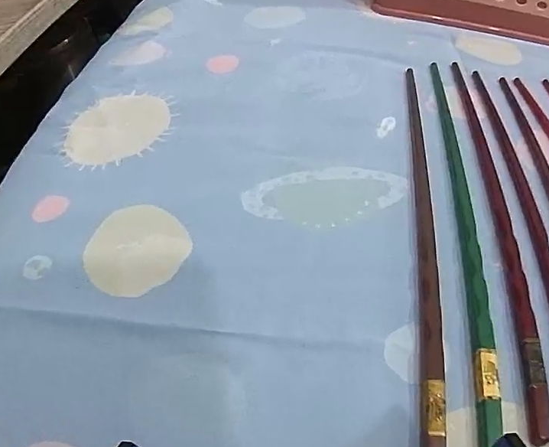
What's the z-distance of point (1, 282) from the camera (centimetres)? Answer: 18.6 cm, roughly.
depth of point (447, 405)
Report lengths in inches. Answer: Around 5.6 in.
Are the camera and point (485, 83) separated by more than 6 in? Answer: yes
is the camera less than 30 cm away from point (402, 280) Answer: yes
